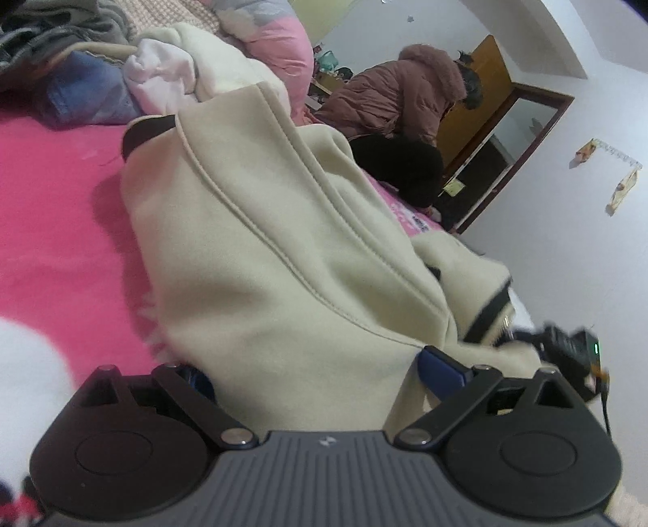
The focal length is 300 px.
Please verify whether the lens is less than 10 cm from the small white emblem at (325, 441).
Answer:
yep
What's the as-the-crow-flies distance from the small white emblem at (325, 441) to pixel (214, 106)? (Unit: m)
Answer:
0.145 m
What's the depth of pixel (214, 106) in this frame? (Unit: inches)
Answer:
4.9 in
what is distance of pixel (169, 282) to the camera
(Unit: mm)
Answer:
116 mm
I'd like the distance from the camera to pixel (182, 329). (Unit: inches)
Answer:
4.5 in
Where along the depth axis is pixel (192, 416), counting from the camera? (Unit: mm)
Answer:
67 mm
